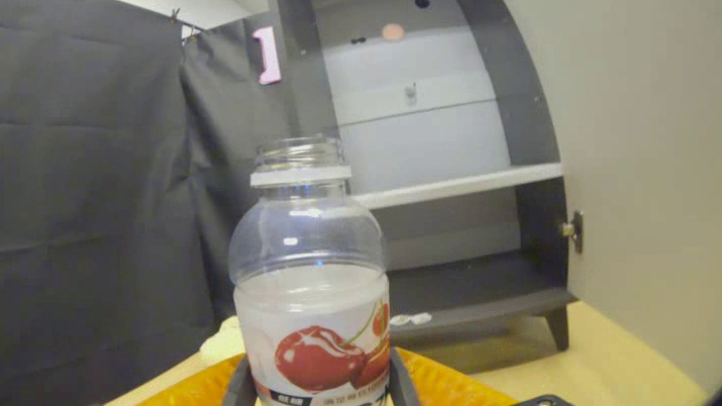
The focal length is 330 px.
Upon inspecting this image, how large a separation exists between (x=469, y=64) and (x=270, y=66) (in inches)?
32.68

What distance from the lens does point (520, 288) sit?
0.460 m

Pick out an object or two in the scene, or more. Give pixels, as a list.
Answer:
- bench (604, 374)

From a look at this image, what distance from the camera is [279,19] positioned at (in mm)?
394

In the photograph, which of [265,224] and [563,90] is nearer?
[265,224]

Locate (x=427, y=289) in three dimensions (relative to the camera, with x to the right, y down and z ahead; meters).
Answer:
(0.124, 0.177, 0.559)

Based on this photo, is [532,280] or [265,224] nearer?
[265,224]

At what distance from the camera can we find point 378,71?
681mm

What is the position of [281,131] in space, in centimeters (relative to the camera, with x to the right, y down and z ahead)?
(-28.1, -28.8, 109.7)

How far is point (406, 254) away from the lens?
70.2 centimetres

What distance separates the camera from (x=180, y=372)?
503 mm

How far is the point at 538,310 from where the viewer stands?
388 millimetres

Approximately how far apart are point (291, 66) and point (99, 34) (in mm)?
1000

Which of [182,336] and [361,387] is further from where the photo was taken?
[182,336]

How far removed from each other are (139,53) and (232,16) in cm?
176.6

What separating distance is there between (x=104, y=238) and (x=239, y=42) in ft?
3.461

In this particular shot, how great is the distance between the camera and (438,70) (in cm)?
66.6

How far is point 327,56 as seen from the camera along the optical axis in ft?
2.264
